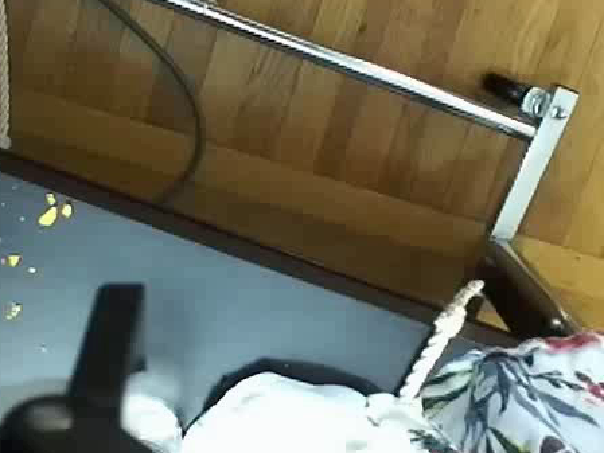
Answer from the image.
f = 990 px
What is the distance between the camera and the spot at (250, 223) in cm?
Looks like 119.0cm.
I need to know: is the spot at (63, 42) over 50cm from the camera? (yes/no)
yes
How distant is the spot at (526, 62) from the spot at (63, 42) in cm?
~53.6cm
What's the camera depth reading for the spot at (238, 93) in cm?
The depth is 114.9cm.
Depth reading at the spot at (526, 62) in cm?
Roughly 116.9cm from the viewpoint.
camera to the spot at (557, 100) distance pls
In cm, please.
105.9cm or so.
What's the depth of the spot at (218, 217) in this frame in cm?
Its depth is about 118.5cm.
